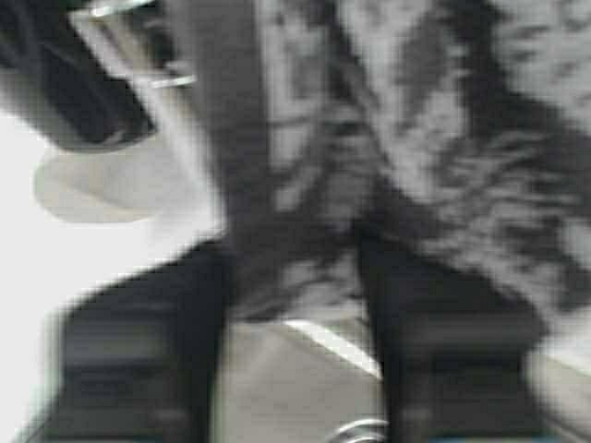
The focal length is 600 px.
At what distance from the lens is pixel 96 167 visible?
0.444 metres

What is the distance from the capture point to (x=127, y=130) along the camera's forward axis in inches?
13.58

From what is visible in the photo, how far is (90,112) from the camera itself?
0.325m

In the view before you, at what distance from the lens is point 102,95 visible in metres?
0.325

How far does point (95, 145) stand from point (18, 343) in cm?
15.6

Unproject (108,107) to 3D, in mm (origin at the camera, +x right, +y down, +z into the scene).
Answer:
(-119, -56, 330)

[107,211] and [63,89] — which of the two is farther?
[107,211]

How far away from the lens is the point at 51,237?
1.447ft

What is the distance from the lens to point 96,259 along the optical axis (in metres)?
0.419

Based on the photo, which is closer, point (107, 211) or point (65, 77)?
point (65, 77)

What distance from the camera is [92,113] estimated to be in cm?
32.6

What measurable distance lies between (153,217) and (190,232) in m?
0.035

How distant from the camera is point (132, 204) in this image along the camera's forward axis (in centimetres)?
44.5

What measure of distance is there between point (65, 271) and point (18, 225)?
3.01 inches

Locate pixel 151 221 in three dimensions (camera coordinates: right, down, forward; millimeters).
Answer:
(-123, 10, 430)

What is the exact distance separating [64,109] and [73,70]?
0.070ft

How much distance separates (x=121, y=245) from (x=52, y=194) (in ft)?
0.205

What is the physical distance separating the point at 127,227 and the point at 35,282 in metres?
0.074

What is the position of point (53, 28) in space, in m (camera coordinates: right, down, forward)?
(-0.133, -0.090, 0.293)

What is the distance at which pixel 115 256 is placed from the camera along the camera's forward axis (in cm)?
41.7
